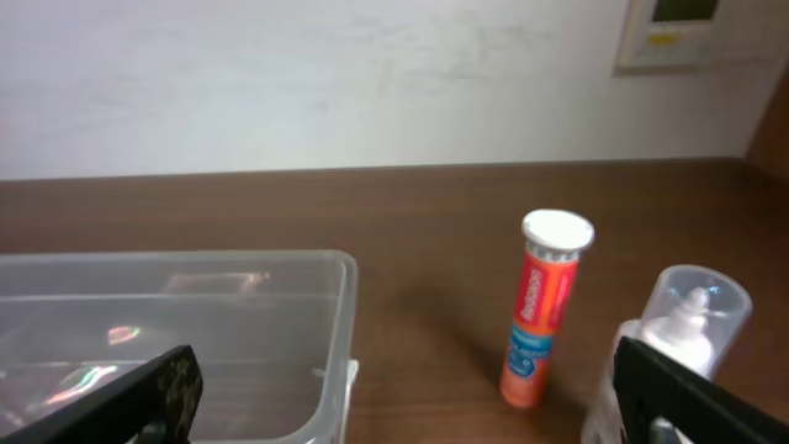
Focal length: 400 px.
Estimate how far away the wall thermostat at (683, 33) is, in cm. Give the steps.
Real span ≈ 12.6 cm
Edge pixels: (625, 33), (718, 33)
Apparent span = 718 - 625 = 93 px
Distance from the camera = focal length * real span / apparent span = 400 * 12.6 / 93 = 54.2 cm
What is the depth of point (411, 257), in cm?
42.0
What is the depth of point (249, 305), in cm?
27.4
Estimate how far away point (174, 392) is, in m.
0.079
